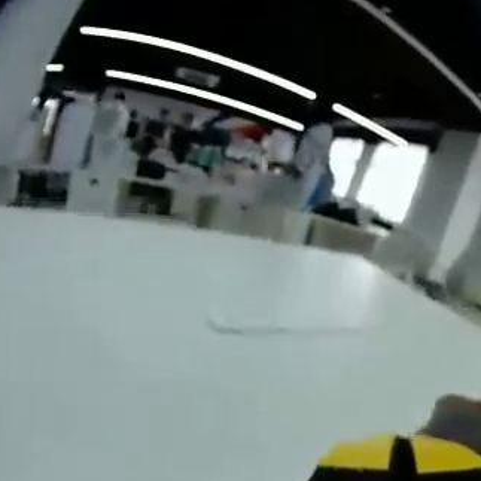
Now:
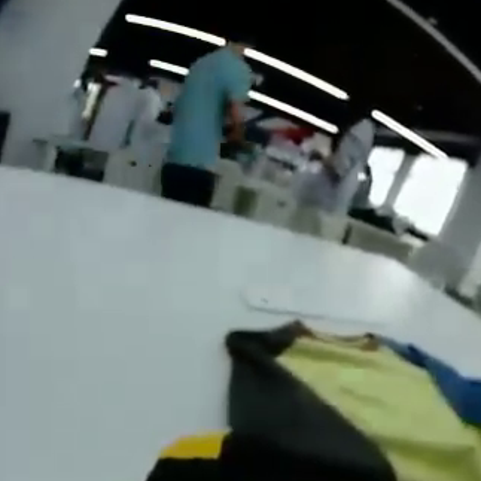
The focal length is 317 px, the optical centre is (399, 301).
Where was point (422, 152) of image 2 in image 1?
[382, 140]
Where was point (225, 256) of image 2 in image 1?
[193, 278]
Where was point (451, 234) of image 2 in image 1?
[416, 221]
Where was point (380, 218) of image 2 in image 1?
[343, 211]
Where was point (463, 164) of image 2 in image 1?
[424, 149]
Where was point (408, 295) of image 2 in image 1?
[380, 297]
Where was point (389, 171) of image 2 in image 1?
[350, 162]
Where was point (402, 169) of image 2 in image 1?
[363, 158]
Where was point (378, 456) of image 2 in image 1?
hidden
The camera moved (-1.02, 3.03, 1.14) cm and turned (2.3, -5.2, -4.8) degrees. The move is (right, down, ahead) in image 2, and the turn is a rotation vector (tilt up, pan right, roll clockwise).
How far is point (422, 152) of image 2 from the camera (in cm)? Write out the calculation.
In image 1: (382, 140)
Lens distortion: too large to triangulate
Depth by eye ~ 542.4 cm
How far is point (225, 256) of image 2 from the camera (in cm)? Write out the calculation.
In image 1: (193, 278)
Lens distortion: too large to triangulate
Depth by eye ~ 51.6 cm
